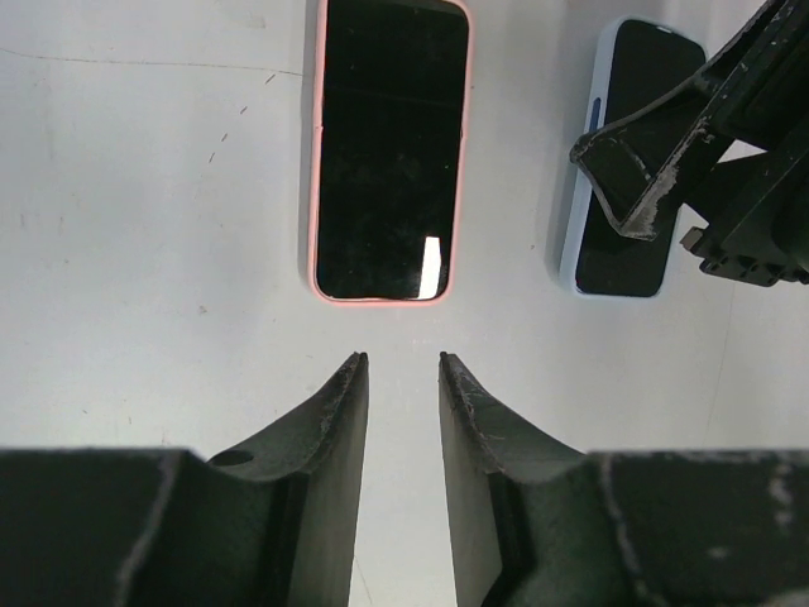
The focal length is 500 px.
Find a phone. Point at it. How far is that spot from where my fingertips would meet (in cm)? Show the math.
Where the fingertips would meet: pixel (402, 366), depth: about 14.9 cm
Phone: pixel (392, 63), depth: about 23.5 cm
Ahead = object depth - fingertip depth = 23.5 - 14.9 = 8.6 cm
Right of the fingertips: about -0.6 cm
Down from the fingertips: about -13.4 cm
Total distance = sqrt(ahead^2 + right^2 + down^2) = sqrt(8.6^2 + (-0.6)^2 + (-13.4)^2) = 15.9 cm
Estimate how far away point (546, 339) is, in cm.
29.9
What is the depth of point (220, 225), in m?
0.24
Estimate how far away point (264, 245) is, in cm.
24.4
